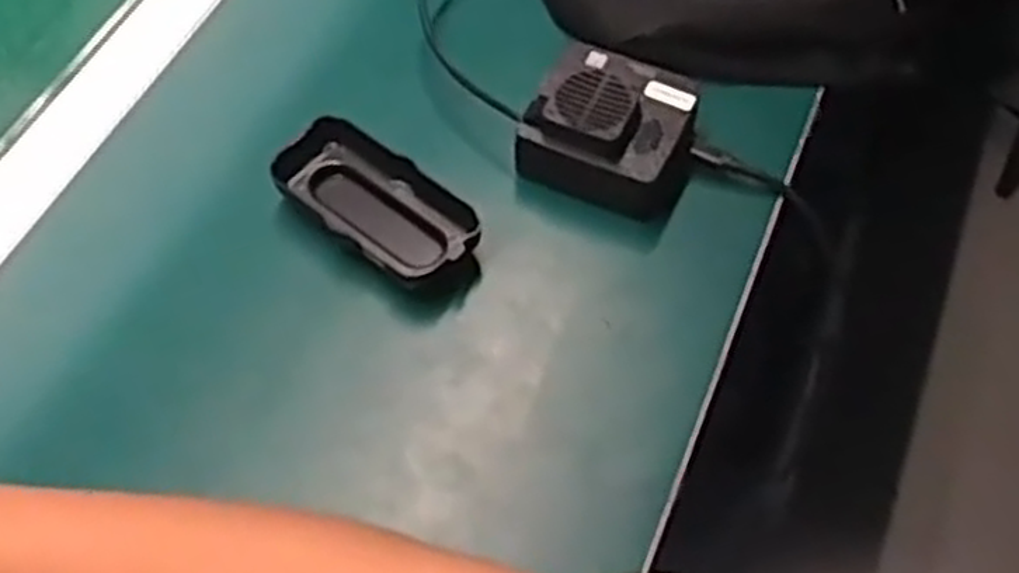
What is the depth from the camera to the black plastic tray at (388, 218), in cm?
52.1
